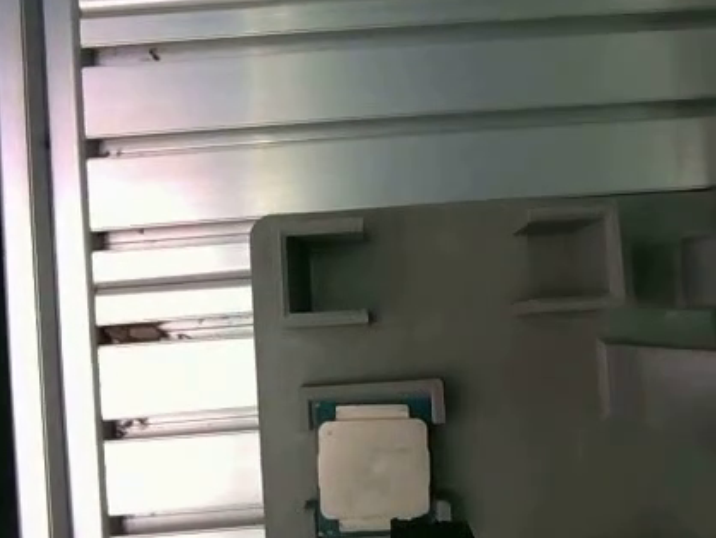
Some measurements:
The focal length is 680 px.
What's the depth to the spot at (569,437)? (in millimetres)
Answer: 275 millimetres
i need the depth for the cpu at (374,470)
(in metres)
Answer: 0.261 metres
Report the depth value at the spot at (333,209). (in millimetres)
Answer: 289 millimetres
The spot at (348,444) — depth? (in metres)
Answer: 0.262 metres
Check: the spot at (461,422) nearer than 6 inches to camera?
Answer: Nope
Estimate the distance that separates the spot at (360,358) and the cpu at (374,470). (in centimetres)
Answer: 4.5 centimetres
